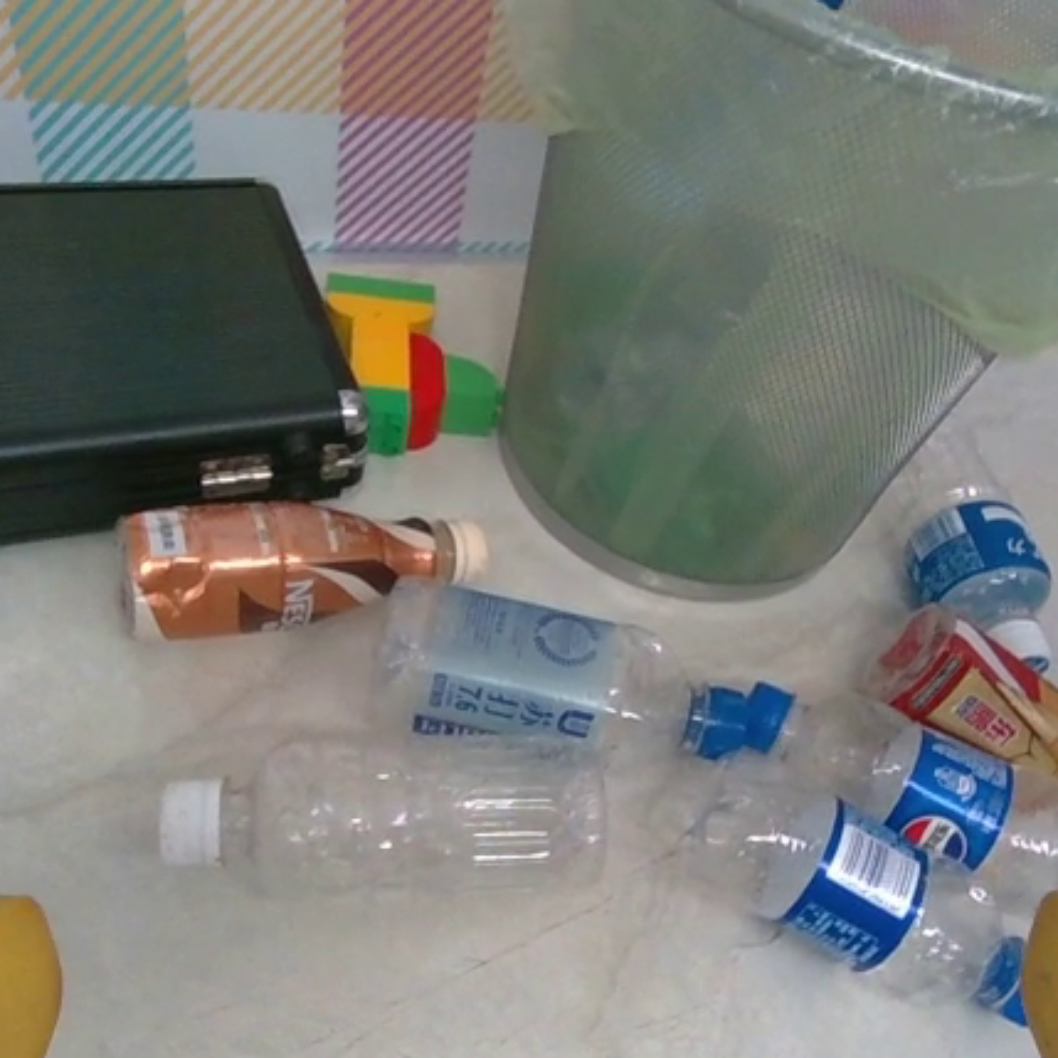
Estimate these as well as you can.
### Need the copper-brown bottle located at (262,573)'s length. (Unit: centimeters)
It comes to about 16.3 centimeters.

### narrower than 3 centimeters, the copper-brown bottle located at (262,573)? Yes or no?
No.

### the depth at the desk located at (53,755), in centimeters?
That's 38.8 centimeters.

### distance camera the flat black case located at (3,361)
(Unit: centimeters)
Depth: 42.5 centimeters.

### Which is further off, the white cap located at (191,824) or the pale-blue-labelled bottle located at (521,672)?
It's the pale-blue-labelled bottle.

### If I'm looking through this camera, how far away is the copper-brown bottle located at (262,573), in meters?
The copper-brown bottle located at (262,573) sits about 0.401 meters away.

